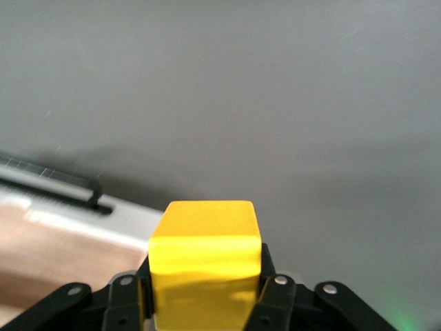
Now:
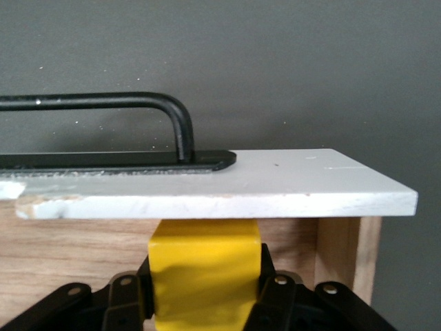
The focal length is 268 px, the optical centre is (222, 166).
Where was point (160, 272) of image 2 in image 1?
moved
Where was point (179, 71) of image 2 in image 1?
[121, 142]
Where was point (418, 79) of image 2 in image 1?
[248, 185]
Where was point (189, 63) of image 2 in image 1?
[128, 140]
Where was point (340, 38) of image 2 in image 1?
[211, 153]
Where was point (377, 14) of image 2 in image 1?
[232, 148]
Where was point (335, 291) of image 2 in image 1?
on the gripper
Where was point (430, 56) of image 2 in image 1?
[256, 176]
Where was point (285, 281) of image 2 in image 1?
on the gripper
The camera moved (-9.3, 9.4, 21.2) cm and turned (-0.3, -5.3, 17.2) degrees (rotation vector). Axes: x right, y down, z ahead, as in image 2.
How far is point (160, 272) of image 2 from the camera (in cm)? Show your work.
Match in image 1: it moved, so can't triangulate
Depth by eye ≈ 11.8 cm
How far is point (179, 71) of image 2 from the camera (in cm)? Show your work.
Match in image 1: (121, 142)
Lens distortion: small
Corrected for the turn = (121, 142) rotated by (0.3, 5.3, -17.2) degrees = (145, 168)
Parallax in y = 168 - 71 = 97 px
Pixels from centre = 168 - 166 = 2 px
Depth = (focal length × move down - pixels from centre × move ahead) / parallax = (268 × 9.4 - 2 × 21.2) / 97 = (2519.2 - 42.4) / 97 = 2476.8 / 97 = 25.5 cm
